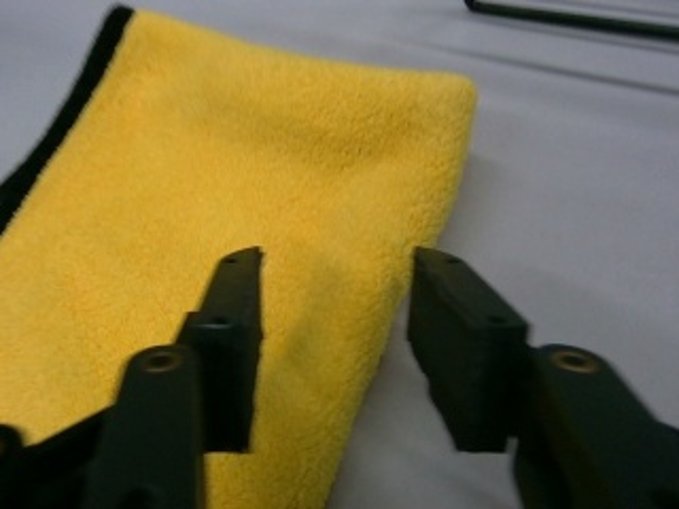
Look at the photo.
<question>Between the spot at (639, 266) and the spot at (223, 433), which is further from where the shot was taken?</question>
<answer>spot at (639, 266)</answer>
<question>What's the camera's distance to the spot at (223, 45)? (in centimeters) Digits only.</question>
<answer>15.7</answer>
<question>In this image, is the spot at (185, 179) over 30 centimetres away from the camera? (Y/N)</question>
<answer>N</answer>
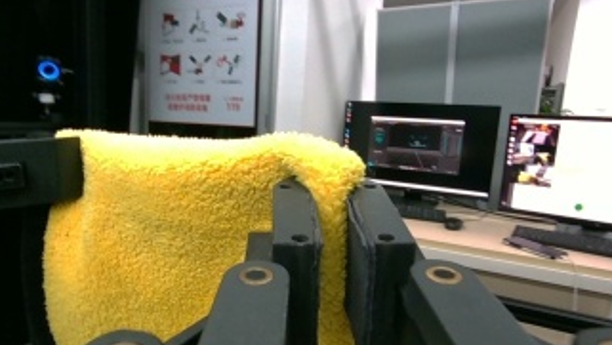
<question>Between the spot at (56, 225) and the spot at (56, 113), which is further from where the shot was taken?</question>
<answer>spot at (56, 113)</answer>
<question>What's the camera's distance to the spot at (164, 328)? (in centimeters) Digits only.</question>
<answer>14.6</answer>
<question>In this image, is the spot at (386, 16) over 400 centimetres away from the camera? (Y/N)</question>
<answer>N</answer>
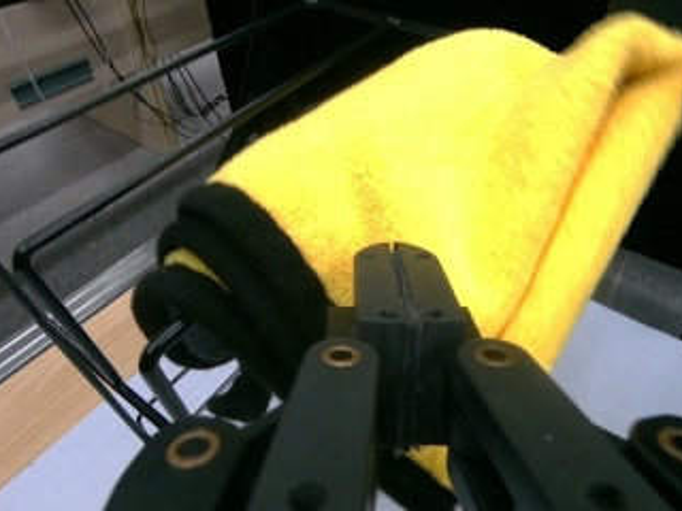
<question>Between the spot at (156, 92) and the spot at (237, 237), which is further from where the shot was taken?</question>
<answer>spot at (156, 92)</answer>
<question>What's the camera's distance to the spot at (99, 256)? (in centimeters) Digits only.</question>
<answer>137.0</answer>
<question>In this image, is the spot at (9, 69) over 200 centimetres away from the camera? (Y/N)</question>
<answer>N</answer>
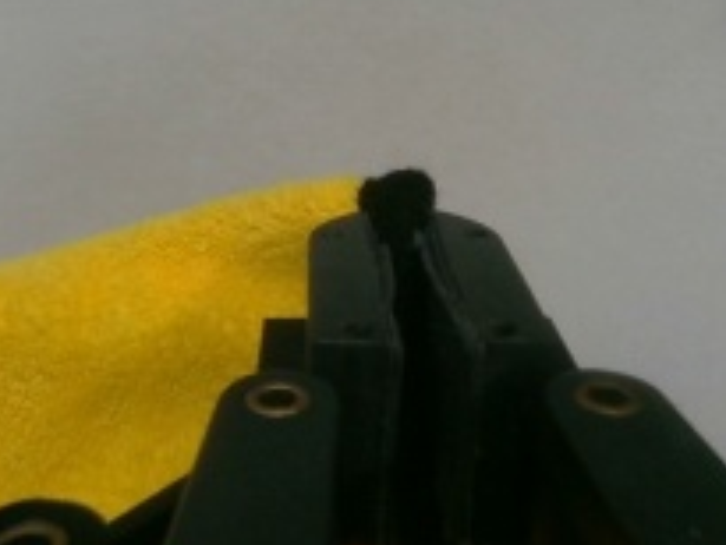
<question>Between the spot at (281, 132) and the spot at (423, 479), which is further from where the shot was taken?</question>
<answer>spot at (281, 132)</answer>
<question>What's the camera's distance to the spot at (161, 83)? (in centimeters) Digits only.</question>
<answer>19.4</answer>
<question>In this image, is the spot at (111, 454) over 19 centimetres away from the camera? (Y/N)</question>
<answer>N</answer>
